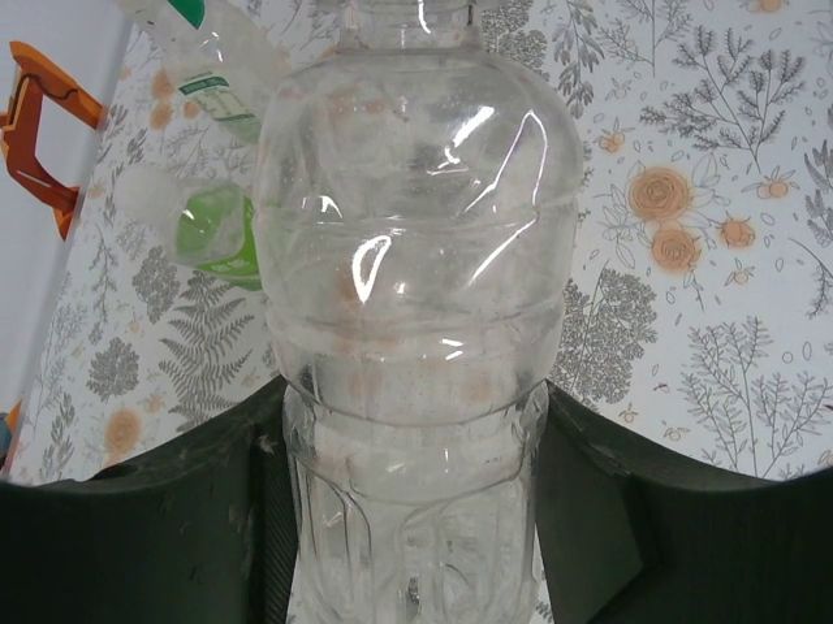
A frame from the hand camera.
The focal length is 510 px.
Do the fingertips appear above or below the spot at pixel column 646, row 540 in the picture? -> above
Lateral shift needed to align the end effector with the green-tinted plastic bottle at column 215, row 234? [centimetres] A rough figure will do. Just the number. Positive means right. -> -13
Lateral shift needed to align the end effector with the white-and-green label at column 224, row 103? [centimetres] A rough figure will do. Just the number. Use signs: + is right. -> -14
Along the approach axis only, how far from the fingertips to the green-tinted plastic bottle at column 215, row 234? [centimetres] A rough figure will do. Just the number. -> 17
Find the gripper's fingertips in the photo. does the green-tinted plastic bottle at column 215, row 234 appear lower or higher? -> higher
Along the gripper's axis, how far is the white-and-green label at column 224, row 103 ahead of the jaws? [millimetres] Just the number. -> 273
